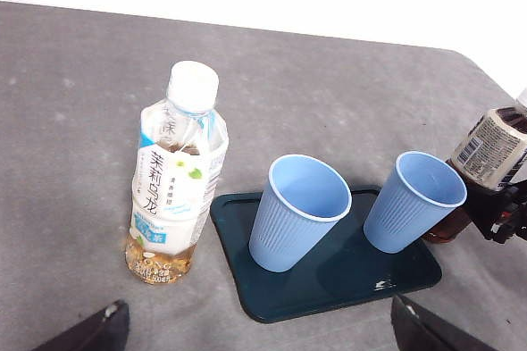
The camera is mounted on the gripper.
approach-axis distance from the gripper tips to the tray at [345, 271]: 302 mm
vertical aim offset for the bottle at [184, 139], gripper frame: 22 mm up
the bottle at [184, 139] offset from the gripper tips along pointing direction: 161 mm
hand lateral shift for the tray: 94 mm to the right
